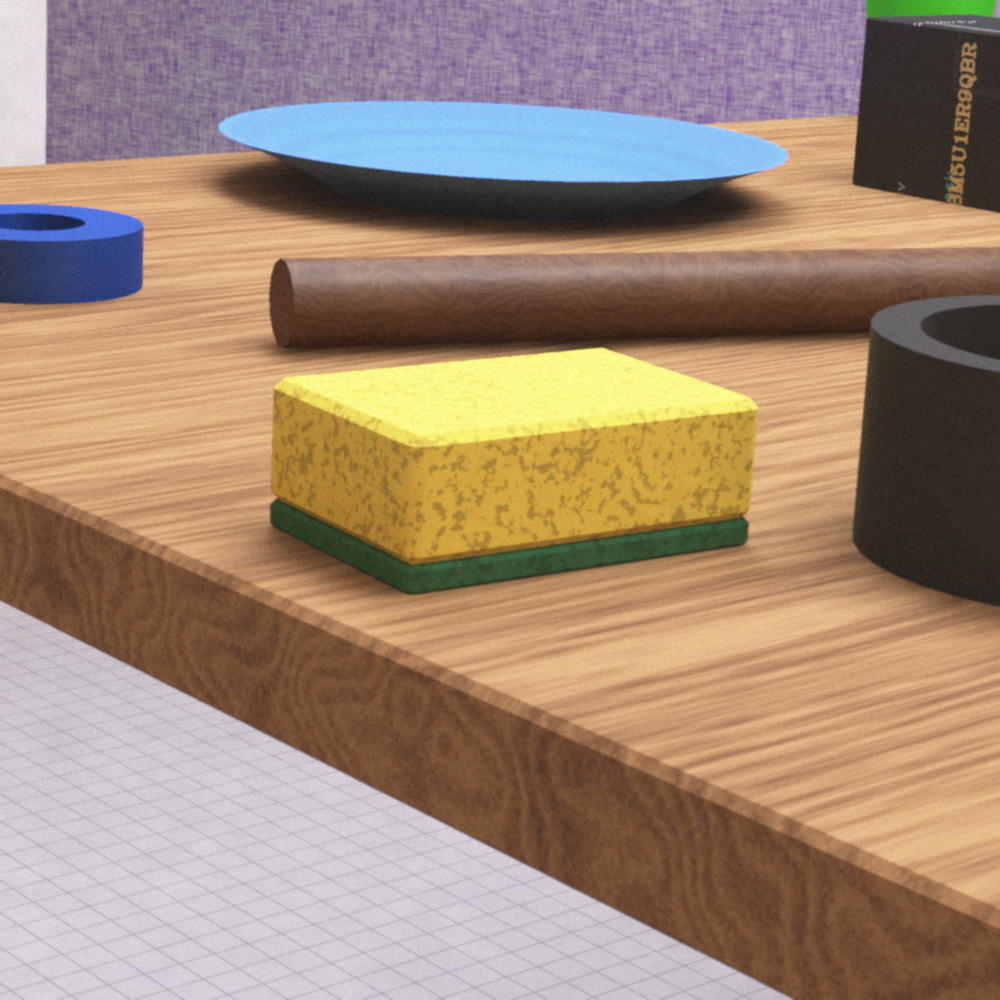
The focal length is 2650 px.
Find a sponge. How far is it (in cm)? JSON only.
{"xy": [509, 467], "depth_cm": 53.0}
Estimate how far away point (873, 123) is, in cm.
110.0
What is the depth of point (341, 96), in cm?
404.8
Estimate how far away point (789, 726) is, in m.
0.463
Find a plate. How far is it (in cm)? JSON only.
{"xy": [502, 155], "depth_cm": 110.9}
